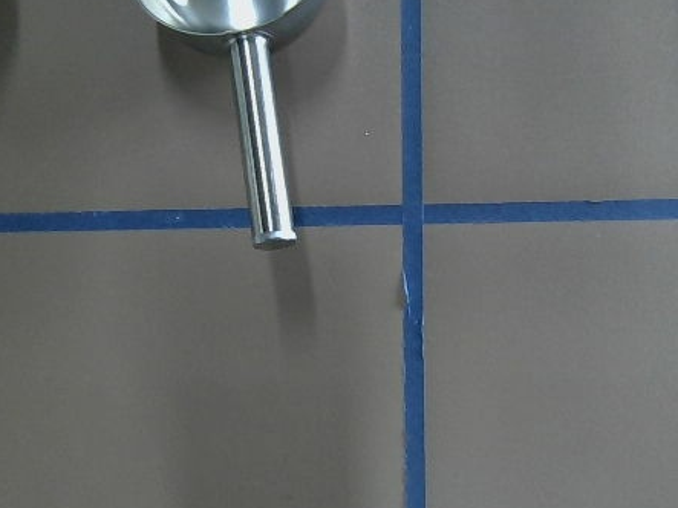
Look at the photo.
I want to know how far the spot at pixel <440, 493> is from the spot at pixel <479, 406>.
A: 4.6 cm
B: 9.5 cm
A
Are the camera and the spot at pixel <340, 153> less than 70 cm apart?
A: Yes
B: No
A
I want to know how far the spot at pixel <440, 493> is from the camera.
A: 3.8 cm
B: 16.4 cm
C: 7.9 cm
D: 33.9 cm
D
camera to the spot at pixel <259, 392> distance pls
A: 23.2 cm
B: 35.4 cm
B
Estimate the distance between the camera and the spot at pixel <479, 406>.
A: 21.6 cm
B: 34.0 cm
B
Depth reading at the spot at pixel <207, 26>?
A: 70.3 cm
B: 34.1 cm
B
